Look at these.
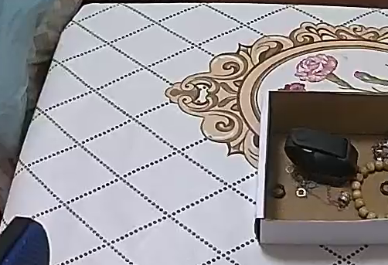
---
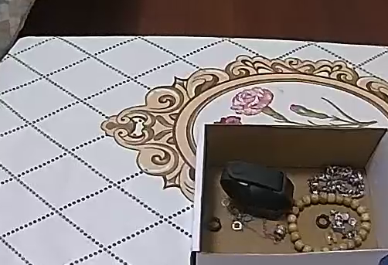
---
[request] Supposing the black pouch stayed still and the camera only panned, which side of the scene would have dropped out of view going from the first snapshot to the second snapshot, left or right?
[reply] left
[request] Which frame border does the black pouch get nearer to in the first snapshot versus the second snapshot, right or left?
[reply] right
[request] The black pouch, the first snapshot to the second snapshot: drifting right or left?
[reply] left
